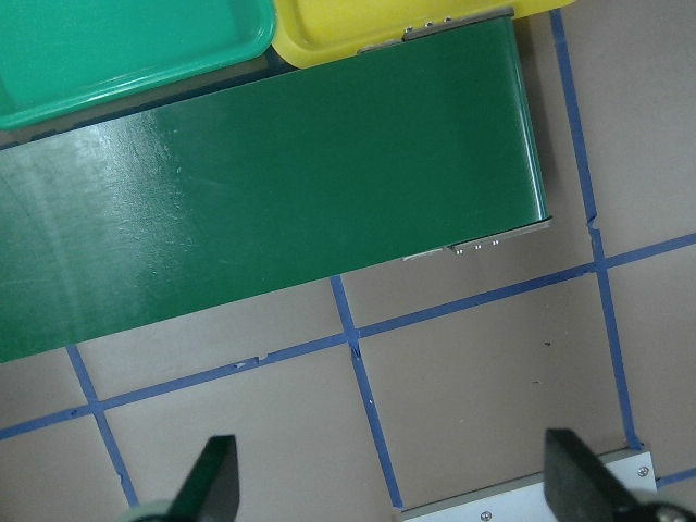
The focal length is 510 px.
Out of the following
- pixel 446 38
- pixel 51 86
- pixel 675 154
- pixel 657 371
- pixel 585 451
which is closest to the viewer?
pixel 585 451

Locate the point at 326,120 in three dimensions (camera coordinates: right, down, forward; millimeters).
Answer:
(-17, -101, 361)

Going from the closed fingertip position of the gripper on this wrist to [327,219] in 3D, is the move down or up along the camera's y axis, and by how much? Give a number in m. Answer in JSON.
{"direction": "up", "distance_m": 0.088}

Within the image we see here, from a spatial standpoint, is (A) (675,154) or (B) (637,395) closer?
(A) (675,154)

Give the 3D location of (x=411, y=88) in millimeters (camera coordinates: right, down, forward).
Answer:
(44, -122, 359)

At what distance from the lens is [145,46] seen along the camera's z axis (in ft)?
1.334

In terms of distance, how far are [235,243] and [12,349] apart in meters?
0.186

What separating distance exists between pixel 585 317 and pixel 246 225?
1.059ft

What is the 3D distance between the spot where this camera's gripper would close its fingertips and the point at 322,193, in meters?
0.237

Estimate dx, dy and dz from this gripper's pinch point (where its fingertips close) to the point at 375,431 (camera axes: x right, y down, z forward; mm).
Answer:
(13, 105, 325)

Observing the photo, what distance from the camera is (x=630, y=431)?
1.633 feet

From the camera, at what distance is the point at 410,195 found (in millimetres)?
371

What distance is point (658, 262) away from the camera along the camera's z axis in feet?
1.528

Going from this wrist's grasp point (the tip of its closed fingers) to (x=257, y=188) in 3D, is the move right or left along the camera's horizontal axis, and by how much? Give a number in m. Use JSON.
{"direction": "left", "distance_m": 0.079}

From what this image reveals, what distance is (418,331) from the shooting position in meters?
0.468

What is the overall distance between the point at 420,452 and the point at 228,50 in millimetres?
397

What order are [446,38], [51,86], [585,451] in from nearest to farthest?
1. [585,451]
2. [446,38]
3. [51,86]

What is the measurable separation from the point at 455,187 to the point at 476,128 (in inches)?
1.75

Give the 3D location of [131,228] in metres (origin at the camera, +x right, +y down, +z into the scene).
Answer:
(-0.160, -0.023, 0.369)

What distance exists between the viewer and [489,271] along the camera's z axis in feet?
1.509

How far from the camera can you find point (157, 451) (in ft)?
1.573

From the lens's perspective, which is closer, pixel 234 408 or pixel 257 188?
pixel 257 188

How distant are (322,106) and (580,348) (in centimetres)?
32.8

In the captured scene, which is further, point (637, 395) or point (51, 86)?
point (637, 395)

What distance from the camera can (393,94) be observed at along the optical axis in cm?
36.0

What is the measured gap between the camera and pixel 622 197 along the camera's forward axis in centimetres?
45.2

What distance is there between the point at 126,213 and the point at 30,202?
0.068 meters
